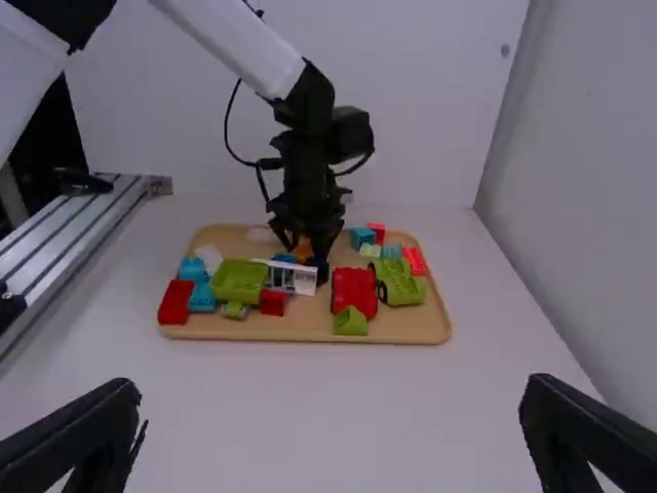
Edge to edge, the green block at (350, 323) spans 4.1 centimeters.
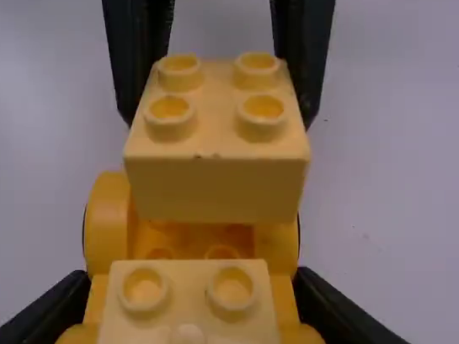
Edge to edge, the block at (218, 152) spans 3.3 centimeters.
